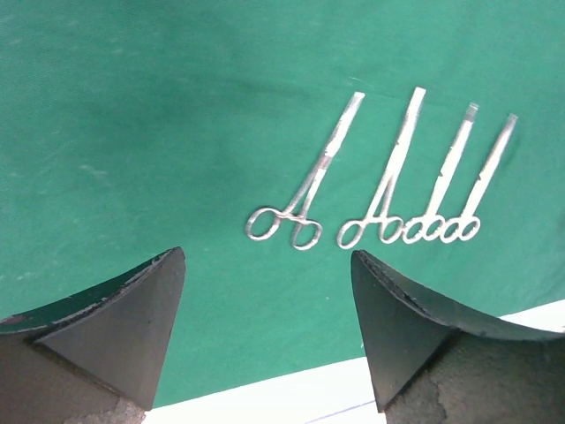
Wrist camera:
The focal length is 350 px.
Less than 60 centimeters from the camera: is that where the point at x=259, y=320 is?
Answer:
Yep
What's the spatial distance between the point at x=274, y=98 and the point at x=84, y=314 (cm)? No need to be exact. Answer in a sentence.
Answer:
distance from the point at x=274, y=98 to the point at x=84, y=314 is roughly 17 centimeters
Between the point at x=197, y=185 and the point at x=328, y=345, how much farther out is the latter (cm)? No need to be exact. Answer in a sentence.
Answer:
Taking the point at x=197, y=185 as the reference, the point at x=328, y=345 is farther away by 16 centimeters.
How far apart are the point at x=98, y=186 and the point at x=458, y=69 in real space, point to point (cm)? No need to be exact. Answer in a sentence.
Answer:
The point at x=98, y=186 and the point at x=458, y=69 are 26 centimeters apart.
